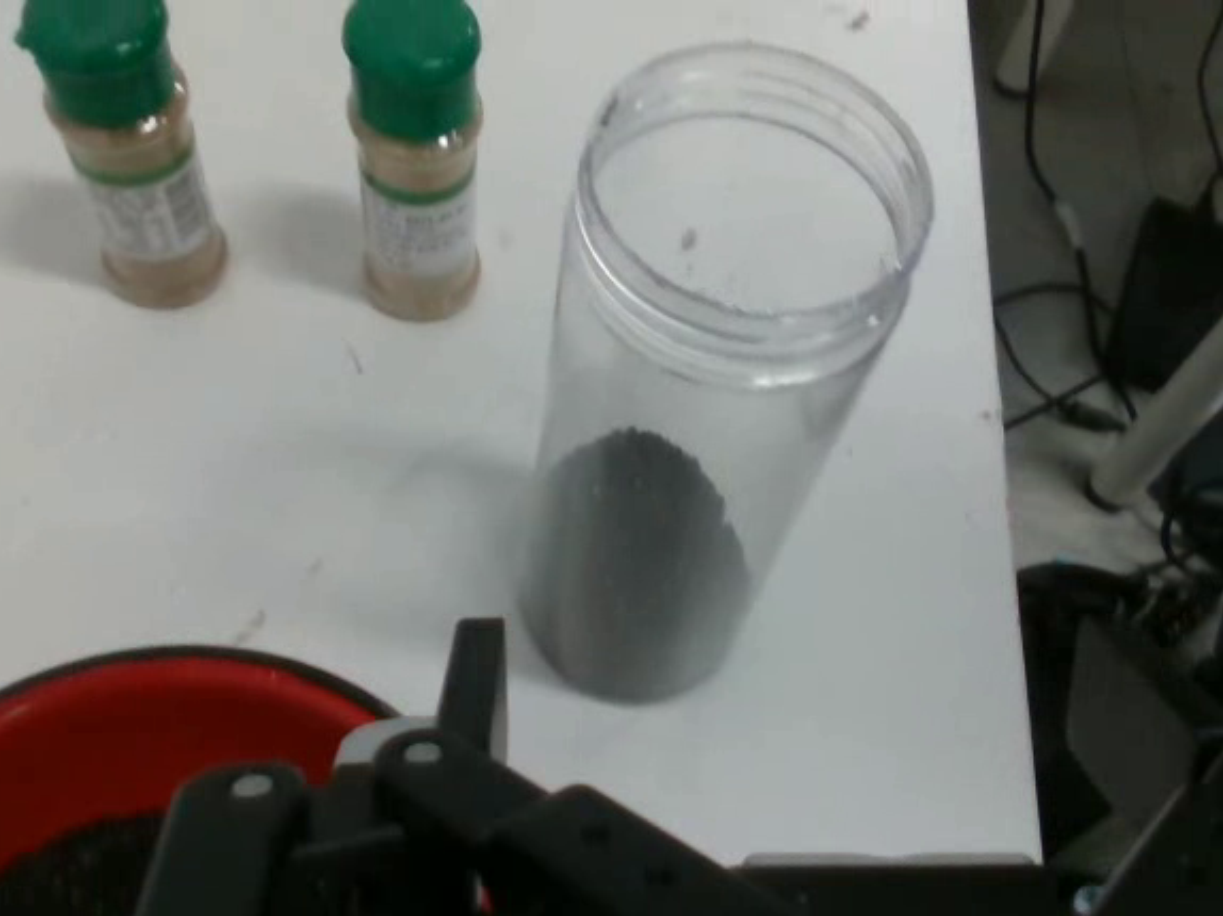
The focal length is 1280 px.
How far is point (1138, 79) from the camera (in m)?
1.25
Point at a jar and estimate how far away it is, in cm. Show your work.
Position in the image: (746, 229)
Endpoints: (555, 329), (844, 419)
Span in the image = √((844 - 555)² + (419 - 329)²) = 303 px
Real span ≈ 5.8 cm
Distance = focal length · real span / span in the image = 1280 · 5.8 / 303 = 24.5 cm
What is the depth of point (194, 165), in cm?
37.5
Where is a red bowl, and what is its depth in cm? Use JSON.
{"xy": [94, 740], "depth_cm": 29.7}
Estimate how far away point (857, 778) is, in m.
0.36
